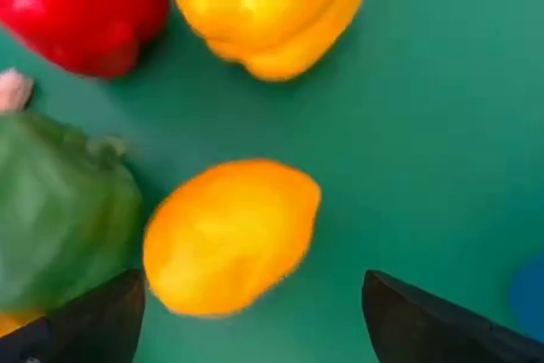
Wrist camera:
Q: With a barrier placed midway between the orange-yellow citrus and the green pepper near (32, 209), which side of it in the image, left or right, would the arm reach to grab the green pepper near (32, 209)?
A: left
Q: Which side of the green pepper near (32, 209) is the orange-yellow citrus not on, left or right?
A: left
